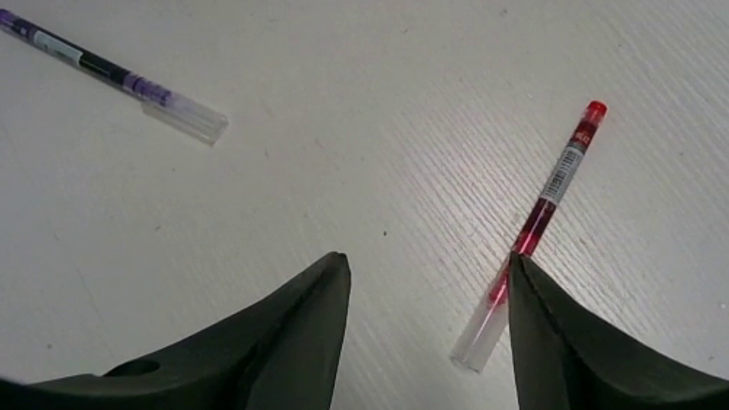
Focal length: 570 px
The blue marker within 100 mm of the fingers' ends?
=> no
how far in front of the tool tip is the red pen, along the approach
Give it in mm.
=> 31 mm
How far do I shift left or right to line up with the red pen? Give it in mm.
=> right 17 mm
